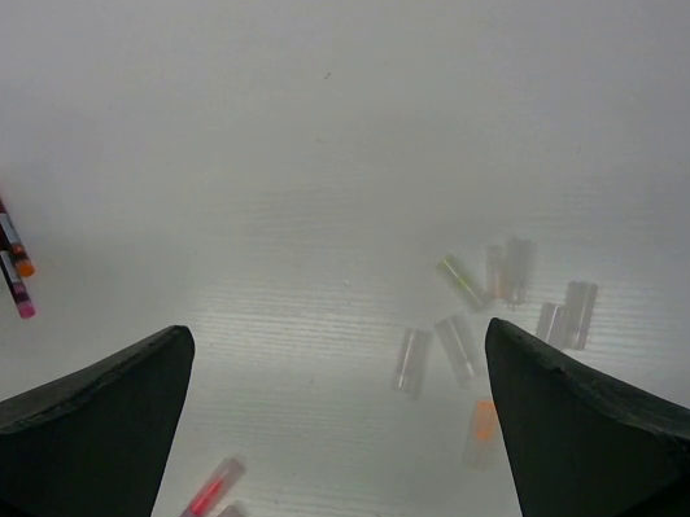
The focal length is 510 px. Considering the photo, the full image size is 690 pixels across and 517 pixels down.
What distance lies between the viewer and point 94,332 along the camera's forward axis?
0.379m

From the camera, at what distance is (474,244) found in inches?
12.81

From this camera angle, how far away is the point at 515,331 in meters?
0.130

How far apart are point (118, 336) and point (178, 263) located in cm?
6.9

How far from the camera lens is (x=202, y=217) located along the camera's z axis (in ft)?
1.235

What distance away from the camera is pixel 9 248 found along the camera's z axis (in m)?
0.412

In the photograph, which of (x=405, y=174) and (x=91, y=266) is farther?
(x=91, y=266)

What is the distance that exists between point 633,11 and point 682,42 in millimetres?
37

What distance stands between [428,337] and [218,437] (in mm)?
155

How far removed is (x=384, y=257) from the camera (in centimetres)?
33.8

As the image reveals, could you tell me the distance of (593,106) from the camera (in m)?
0.325

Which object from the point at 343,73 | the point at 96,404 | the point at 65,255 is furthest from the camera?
the point at 65,255

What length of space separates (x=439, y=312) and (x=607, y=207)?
0.399ft

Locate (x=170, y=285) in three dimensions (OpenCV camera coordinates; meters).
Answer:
(-0.126, 0.020, 0.371)

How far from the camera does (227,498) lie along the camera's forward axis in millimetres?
329

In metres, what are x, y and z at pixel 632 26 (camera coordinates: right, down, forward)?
(0.187, -0.151, 0.329)

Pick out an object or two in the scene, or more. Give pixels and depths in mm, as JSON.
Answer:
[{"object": "loose caps", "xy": [461, 344], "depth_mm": 315}]

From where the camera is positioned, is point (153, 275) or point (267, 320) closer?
point (267, 320)
